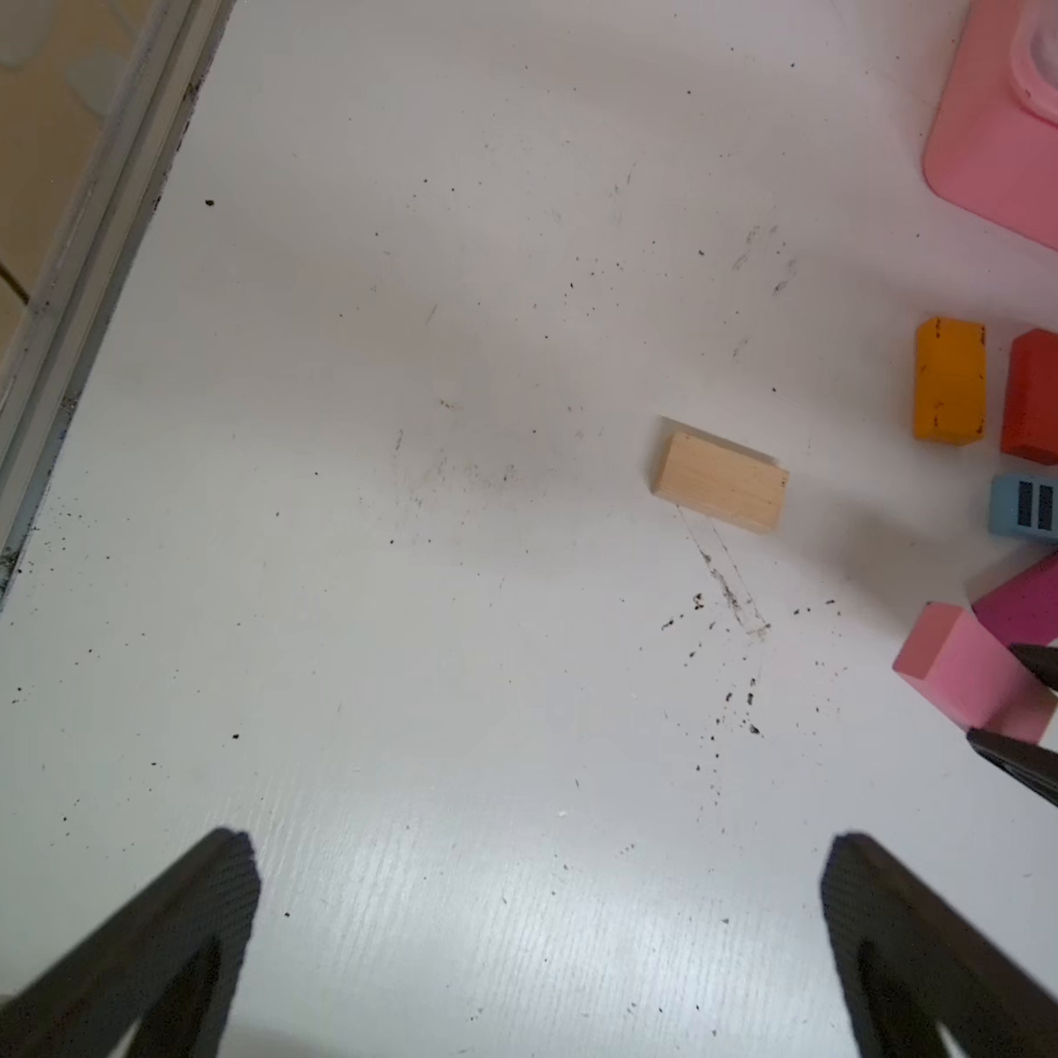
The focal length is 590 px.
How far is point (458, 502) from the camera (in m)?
0.282
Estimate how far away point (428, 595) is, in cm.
27.6
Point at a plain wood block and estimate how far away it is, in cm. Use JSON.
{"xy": [713, 479], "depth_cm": 27.8}
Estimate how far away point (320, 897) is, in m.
0.257
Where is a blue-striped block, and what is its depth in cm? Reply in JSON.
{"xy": [1042, 509], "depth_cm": 28.9}
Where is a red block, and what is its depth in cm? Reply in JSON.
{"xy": [1048, 358], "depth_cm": 29.9}
